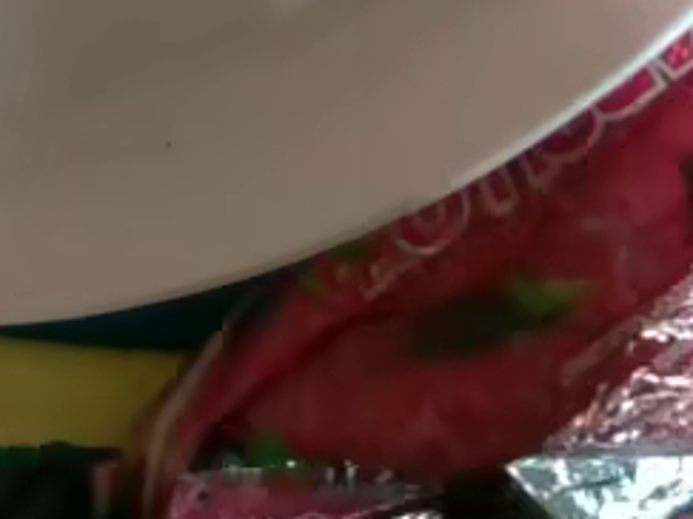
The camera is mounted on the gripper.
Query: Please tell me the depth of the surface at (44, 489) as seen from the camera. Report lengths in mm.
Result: 81
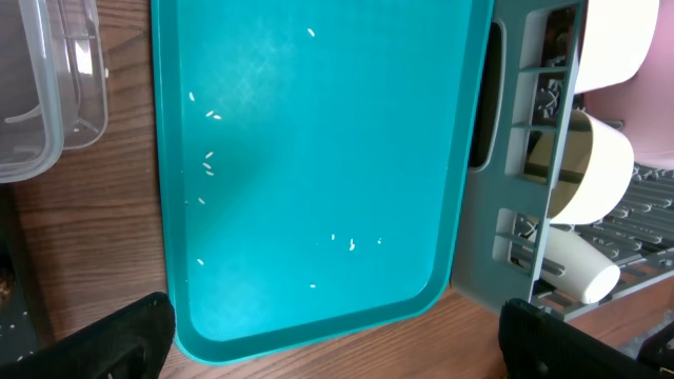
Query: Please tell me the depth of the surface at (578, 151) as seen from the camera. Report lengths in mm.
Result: 302
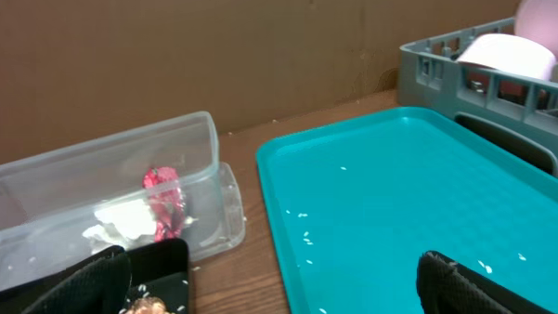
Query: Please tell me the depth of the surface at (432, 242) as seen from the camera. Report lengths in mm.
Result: 290
